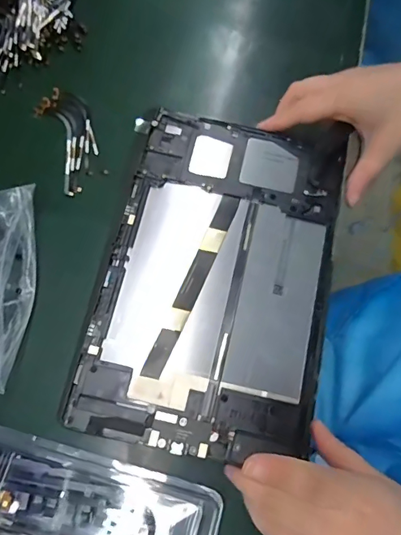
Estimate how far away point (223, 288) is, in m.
0.29
